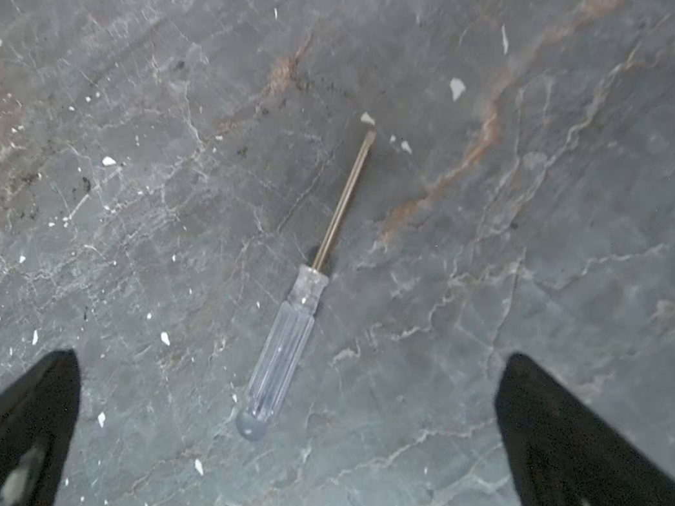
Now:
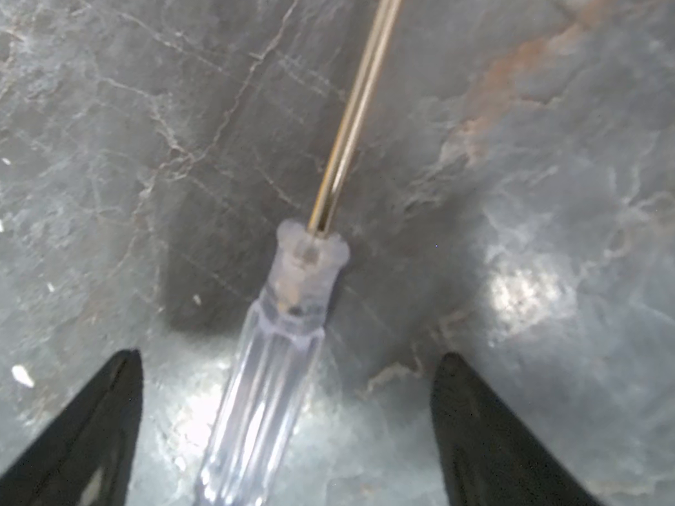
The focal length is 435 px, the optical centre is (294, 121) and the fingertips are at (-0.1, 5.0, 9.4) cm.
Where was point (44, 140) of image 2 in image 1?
[204, 220]
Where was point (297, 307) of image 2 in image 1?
[302, 302]
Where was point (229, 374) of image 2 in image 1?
[267, 346]
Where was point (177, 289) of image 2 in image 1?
[249, 298]
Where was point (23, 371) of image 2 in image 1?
[166, 336]
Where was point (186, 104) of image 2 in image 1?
[267, 211]
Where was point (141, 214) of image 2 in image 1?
[239, 259]
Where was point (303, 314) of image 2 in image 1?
[305, 306]
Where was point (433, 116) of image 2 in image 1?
[371, 228]
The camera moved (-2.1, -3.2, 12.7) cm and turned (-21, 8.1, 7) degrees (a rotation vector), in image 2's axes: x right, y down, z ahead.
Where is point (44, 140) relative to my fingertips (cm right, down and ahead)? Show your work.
Same point in image 1: (204, 220)
Lens distortion: small
With the camera's turn undone = (204, 220) rotated by (21, -8.1, -7) degrees = (143, 74)
Parallax in x = 143 − 44 = 99 px
Pixels from centre = 143 − 294 = -151 px
Depth = (focal length × move right − pixels from centre × move ahead) ÷ parallax = (435 × (-2.1) − (-151) × 12.7) ÷ 99 = (-913.5 − (-1917.7)) ÷ 99 = 1004.2 ÷ 99 = 10.1 cm
Right of the camera = (x − centre x) × depth ÷ focal length = (44 − 294) × 10.1 ÷ 435 = -5.8 cm
Down from the camera = (y − centre y) × depth ÷ focal length = (140 − 121) × 10.1 ÷ 435 = 0.4 cm
Offset = (right, down, depth) − fingertips = (-5.8, 0.4, 10.1) − (-0.1, 5.0, 9.4) = (-5.7, -4.6, 0.7) cm
Between the fingers? no
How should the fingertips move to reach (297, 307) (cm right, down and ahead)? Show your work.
Same point in image 1: (302, 302)
Lens distortion: small
With the camera's turn undone = (302, 302) rotated by (21, -8.1, -7) degrees = (253, 135)
Parallax in y = 135 − 307 = -172 px
Pixels from centre = 135 − 121 = 14 px
Depth = (focal length × move down − pixels from centre × move ahead) ÷ parallax = (435 × (-3.2) − 14 × 12.7) ÷ (-172) = (-1392 − 177.8) ÷ (-172) = -1569.8 ÷ (-172) = 9.1 cm
Right of the camera ≈ 0.1 cm
Down from the camera ≈ 3.6 cm
Offset = (right, down, depth) − fingertips = (0.1, 3.6, 9.1) − (-0.1, 5.0, 9.4) = (0.2, -1.4, -0.3) cm
Between the fingers? maybe
